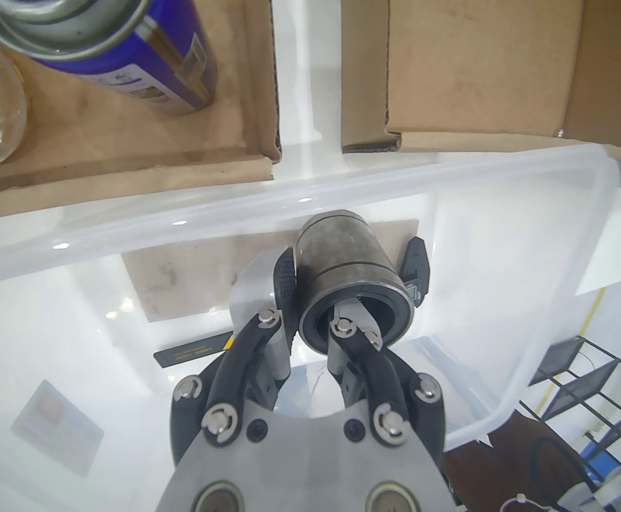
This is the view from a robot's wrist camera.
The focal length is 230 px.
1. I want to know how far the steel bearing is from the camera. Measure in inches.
4.4 inches.
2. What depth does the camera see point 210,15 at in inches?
Maybe 4.2 inches.
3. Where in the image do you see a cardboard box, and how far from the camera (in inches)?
475,63, 5.6 inches
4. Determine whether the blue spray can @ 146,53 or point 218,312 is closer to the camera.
The blue spray can @ 146,53 sits closer.
